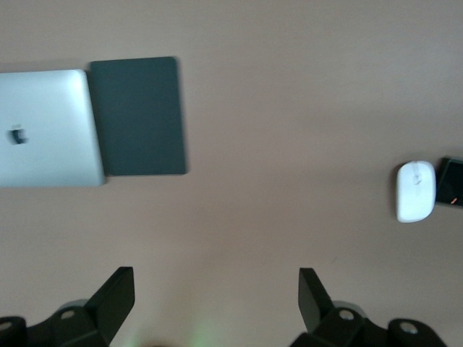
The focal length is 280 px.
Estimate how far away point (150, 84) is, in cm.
48.2
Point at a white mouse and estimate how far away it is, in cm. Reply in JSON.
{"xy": [417, 175], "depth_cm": 47.9}
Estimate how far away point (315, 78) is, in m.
0.463
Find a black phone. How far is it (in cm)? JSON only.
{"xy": [449, 194], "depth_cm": 49.7}
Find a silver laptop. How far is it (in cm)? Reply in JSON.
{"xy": [48, 140], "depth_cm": 51.6}
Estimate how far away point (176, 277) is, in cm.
59.5
